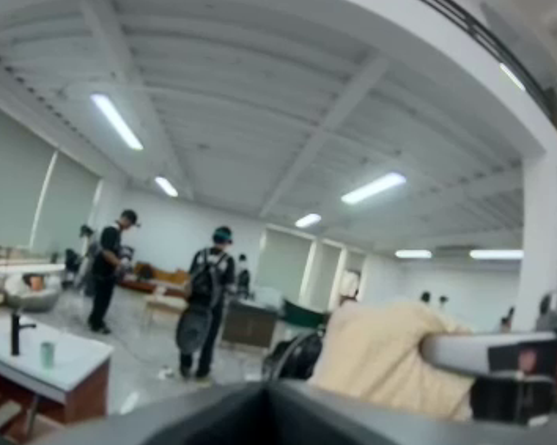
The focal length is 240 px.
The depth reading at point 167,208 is 5.2 m.
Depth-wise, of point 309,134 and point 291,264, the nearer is point 309,134.
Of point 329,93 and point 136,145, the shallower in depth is point 329,93.
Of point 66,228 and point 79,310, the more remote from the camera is point 66,228.
